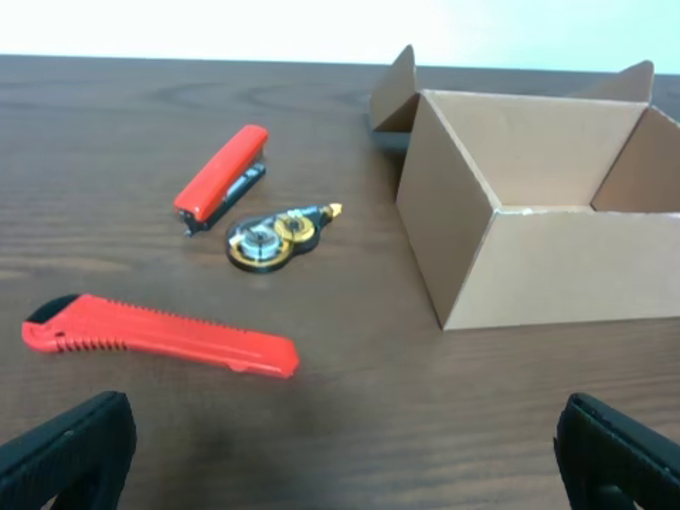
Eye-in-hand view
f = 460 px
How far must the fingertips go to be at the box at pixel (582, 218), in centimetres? 20 cm
